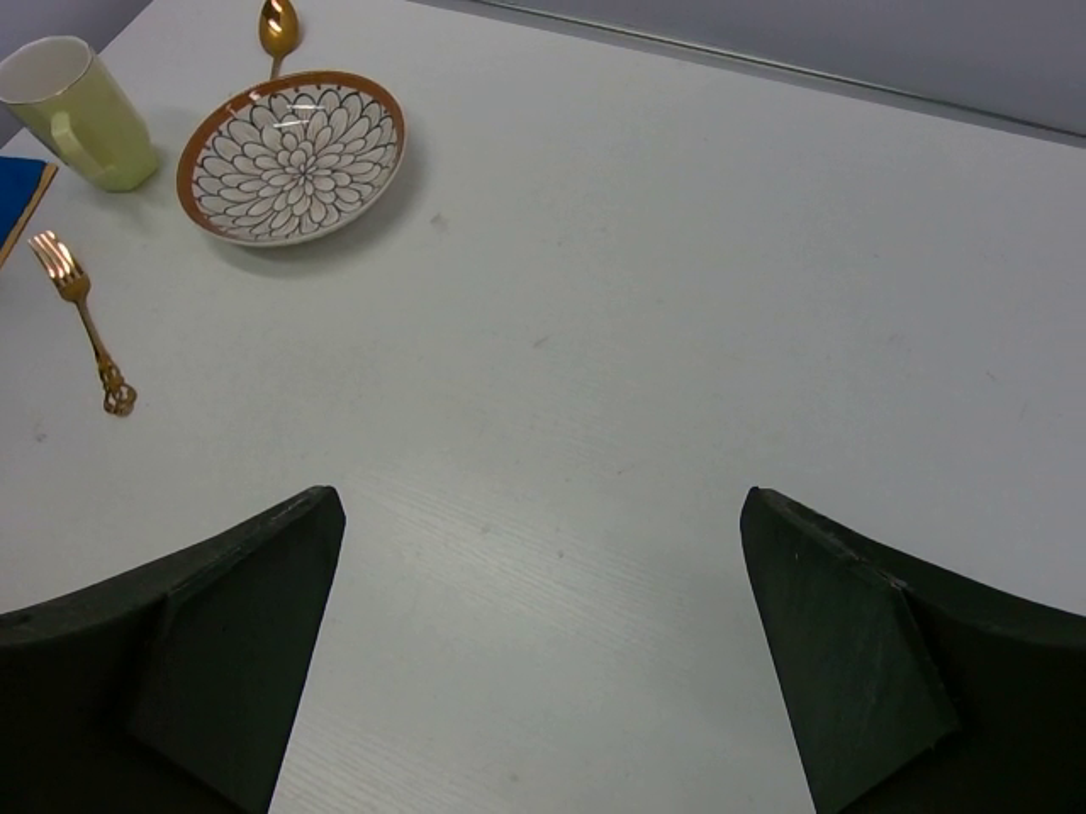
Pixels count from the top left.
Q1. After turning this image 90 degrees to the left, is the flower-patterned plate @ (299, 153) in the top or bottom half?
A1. bottom

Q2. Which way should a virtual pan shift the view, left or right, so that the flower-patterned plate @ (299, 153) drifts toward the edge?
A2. right

